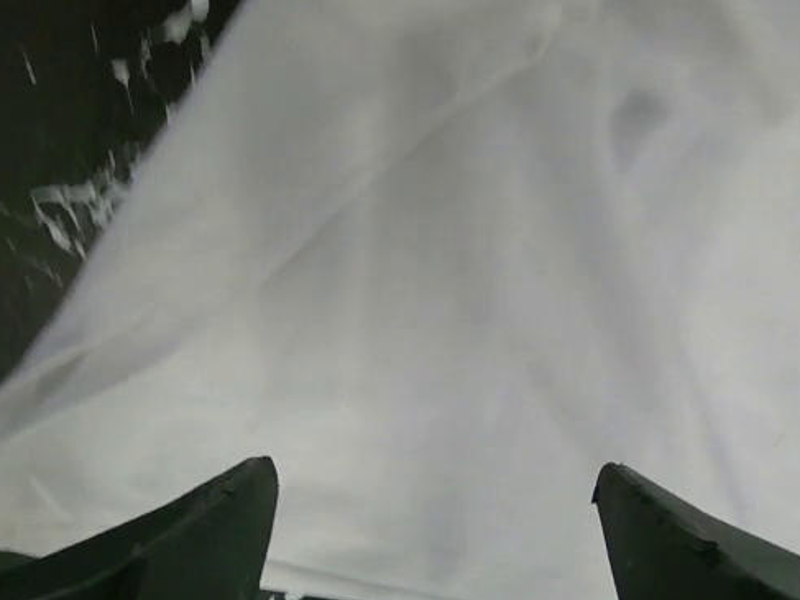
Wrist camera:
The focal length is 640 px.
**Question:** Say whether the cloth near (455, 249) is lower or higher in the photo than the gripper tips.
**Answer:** higher

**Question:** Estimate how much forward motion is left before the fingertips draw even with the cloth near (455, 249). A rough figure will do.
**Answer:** 0.08 meters

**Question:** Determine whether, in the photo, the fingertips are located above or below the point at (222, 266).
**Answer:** below

